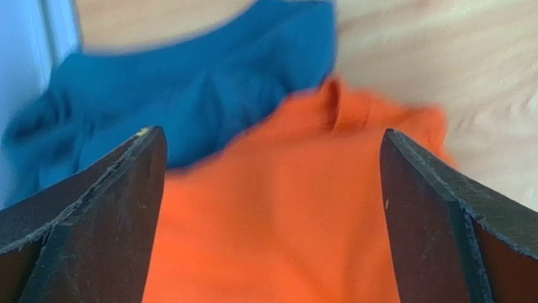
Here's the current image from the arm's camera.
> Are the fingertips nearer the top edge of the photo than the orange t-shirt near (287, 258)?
Yes.
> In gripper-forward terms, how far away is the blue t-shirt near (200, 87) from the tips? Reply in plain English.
4.5 in from the fingertips.
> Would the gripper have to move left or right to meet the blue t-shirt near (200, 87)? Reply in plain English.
Confirmed: left.
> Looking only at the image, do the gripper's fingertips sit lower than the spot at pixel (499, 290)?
No.
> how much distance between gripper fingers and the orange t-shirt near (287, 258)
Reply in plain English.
The orange t-shirt near (287, 258) is 6.4 in away.
